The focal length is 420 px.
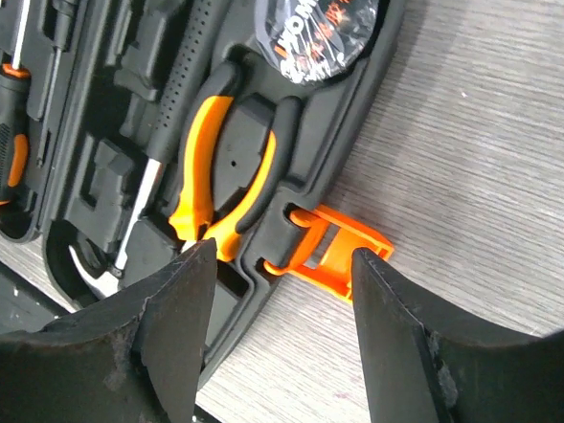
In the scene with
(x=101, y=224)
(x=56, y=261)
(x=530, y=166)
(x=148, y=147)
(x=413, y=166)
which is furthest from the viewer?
(x=56, y=261)

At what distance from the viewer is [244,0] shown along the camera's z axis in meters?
0.180

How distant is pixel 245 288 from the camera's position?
207 mm

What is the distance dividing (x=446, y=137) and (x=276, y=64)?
0.252 feet

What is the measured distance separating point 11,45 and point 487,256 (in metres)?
0.295

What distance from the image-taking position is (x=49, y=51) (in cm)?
24.0

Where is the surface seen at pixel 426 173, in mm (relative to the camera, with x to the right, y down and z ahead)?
(62, -16, 177)

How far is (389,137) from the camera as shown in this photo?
0.595ft

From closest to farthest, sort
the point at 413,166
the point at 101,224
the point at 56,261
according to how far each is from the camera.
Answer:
the point at 413,166 < the point at 101,224 < the point at 56,261

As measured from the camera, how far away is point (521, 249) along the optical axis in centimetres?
16.5

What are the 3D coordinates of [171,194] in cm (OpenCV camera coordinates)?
(-6.1, -0.9, 23.1)

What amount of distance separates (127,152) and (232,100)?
80 mm

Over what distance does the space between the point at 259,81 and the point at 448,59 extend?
8.2 cm

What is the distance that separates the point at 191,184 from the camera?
0.205 metres

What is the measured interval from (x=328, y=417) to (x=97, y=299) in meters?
0.160

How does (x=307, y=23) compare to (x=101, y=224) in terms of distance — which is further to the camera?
(x=101, y=224)

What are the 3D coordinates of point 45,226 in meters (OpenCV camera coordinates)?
(-0.149, 0.009, 0.262)

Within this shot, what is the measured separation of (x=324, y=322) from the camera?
0.216 meters

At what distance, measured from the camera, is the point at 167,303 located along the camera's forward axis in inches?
3.60

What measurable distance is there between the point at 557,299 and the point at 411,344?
4.93 inches

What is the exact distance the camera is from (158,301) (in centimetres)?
9.1

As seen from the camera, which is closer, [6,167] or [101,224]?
[101,224]

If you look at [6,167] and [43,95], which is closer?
[43,95]
